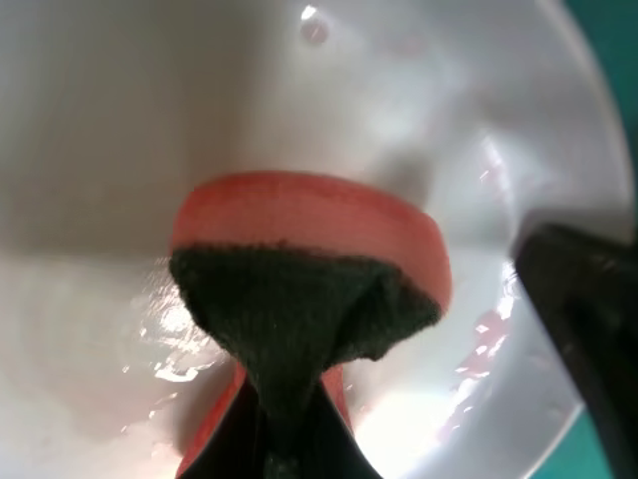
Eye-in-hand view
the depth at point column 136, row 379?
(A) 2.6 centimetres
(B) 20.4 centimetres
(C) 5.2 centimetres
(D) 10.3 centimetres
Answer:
D
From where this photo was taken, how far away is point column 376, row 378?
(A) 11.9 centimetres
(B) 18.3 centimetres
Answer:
A
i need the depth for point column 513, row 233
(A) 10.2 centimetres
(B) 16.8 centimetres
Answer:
A
